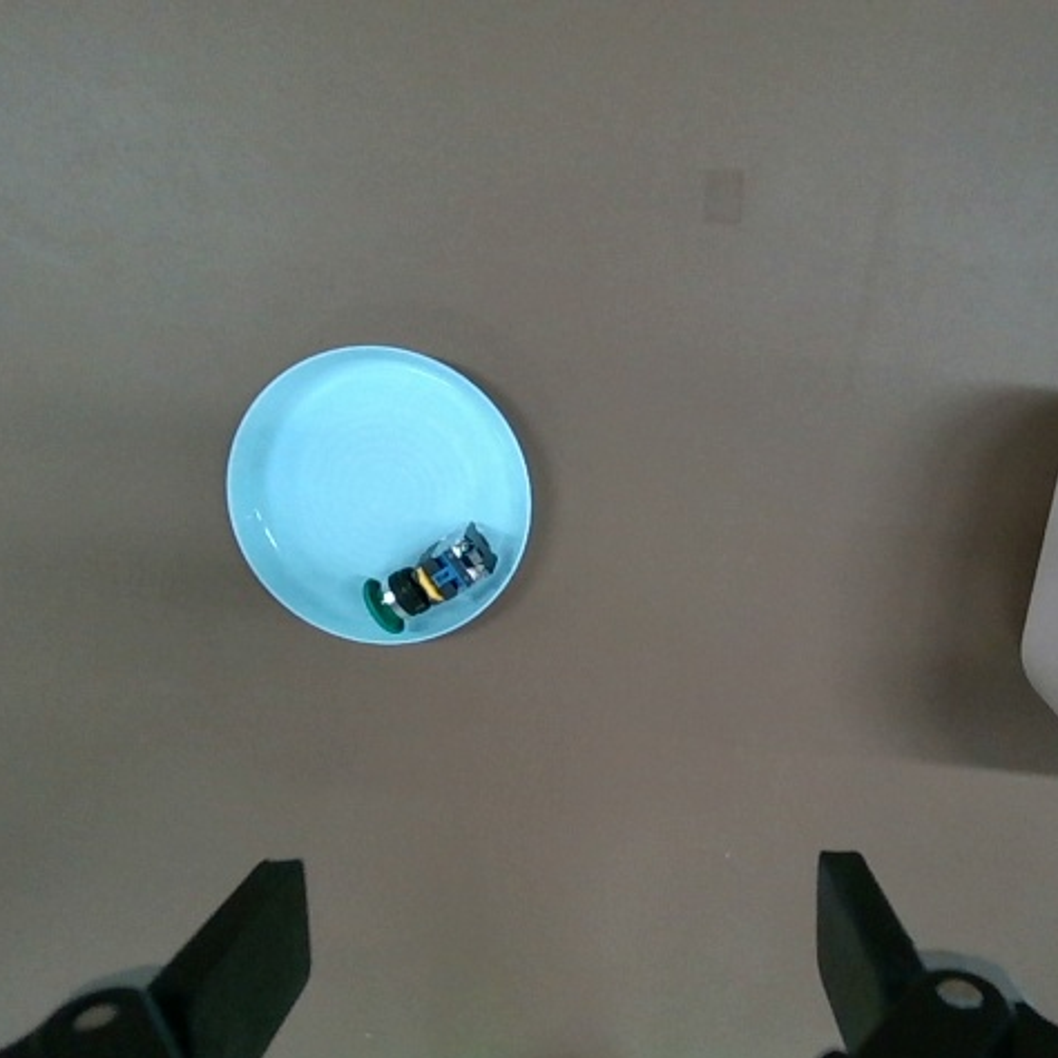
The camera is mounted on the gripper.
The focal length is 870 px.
<question>Where in the image do you see a blue plate, and how far from the camera (in centimeters)? Return JSON.</question>
<answer>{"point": [335, 481], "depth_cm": 54.1}</answer>
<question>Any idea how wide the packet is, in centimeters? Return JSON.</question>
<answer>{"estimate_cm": null}</answer>
